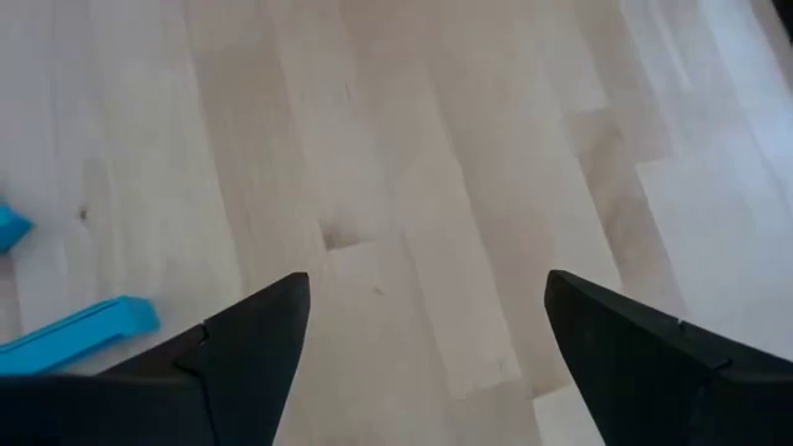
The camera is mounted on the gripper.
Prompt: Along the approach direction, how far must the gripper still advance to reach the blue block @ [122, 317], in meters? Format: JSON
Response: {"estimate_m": 0.043}

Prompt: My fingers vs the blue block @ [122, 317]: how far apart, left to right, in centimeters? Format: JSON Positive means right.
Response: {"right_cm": -12.2}

